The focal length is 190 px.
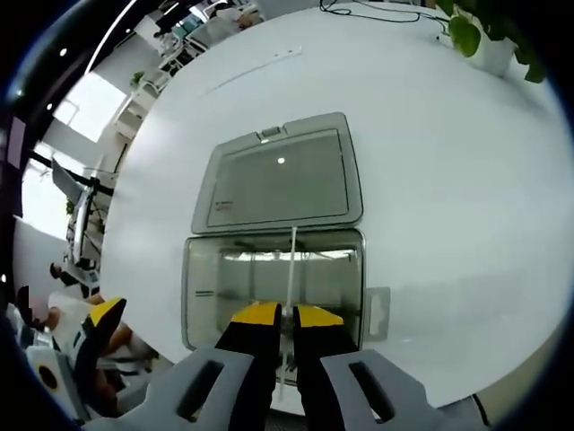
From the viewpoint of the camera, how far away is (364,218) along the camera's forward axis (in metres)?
0.16

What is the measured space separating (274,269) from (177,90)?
0.78 m

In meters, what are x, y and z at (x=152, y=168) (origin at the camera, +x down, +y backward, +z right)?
(-0.122, -0.358, -0.320)

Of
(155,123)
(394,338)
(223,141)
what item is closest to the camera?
(394,338)

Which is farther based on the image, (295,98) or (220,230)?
(295,98)

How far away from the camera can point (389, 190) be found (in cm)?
15.6

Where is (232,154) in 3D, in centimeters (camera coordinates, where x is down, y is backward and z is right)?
(-7.6, -20.6, -6.4)

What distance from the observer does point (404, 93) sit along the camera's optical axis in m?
0.17

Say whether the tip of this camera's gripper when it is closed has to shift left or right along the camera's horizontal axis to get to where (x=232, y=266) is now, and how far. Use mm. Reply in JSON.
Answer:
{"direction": "left", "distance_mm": 63}

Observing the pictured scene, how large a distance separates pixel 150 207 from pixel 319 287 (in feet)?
1.15

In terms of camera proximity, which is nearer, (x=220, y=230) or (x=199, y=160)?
(x=220, y=230)

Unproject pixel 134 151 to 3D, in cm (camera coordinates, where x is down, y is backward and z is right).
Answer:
(-25.2, -49.7, -56.2)

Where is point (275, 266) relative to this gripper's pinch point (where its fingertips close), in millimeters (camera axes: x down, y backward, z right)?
(-18, -52, -15)

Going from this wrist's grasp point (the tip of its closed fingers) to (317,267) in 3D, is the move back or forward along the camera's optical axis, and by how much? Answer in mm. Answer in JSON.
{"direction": "forward", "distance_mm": 37}

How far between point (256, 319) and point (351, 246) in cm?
10.3

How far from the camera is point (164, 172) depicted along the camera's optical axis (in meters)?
0.32

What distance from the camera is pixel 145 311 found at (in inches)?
9.62

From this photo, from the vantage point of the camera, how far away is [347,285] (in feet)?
0.49

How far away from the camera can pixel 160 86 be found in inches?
81.70

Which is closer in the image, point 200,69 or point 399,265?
point 399,265

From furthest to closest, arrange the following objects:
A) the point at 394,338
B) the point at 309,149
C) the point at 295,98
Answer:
the point at 295,98 > the point at 309,149 > the point at 394,338

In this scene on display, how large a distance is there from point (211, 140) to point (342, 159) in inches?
9.20

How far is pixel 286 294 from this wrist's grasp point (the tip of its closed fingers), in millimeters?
41

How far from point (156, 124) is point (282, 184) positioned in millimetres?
608

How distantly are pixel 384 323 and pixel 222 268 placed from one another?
17.0 centimetres

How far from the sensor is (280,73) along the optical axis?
27.4 centimetres

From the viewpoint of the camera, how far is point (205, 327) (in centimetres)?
16.8
